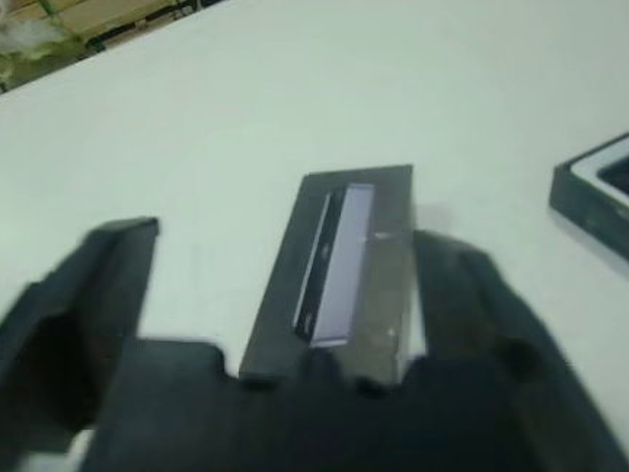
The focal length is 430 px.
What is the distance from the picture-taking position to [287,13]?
478mm

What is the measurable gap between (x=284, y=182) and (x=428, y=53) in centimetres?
15.8

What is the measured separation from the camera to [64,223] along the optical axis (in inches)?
11.35

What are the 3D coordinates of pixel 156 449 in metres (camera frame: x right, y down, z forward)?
(-0.017, 0.023, 0.043)

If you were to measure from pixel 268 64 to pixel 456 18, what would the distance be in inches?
6.15

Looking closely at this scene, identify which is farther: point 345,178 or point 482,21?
point 482,21

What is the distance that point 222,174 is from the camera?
0.28 metres

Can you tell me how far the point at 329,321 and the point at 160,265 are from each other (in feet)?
0.40

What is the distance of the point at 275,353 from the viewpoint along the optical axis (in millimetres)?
147

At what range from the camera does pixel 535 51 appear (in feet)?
0.96

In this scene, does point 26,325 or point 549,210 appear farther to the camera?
point 549,210

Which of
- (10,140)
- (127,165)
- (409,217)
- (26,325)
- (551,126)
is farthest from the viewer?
(10,140)

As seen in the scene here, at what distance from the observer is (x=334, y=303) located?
156 mm

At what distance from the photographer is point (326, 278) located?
0.542 ft

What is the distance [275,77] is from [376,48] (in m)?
0.08

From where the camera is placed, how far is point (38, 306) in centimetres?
7.3

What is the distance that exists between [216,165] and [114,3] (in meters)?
2.50

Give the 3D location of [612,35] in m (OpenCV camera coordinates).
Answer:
(0.183, -0.123, 0.286)

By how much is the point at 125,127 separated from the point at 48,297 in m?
0.34

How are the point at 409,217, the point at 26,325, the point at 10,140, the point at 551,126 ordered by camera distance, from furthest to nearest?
1. the point at 10,140
2. the point at 551,126
3. the point at 409,217
4. the point at 26,325

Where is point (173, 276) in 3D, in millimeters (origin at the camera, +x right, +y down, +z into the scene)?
(-74, 21, 222)

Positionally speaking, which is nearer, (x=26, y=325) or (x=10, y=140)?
(x=26, y=325)

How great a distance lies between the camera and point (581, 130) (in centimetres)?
22.8
